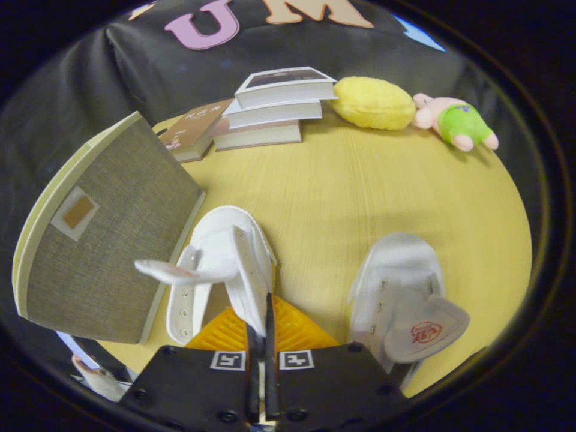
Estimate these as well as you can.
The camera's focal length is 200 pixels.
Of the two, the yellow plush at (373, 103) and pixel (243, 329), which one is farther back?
The yellow plush at (373, 103).
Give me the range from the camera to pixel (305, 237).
Approx. 20.9 centimeters.
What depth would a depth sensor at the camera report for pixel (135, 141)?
Approx. 14.1 centimeters.
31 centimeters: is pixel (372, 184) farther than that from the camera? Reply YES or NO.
NO.
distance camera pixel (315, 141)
Approx. 31.5 centimeters.
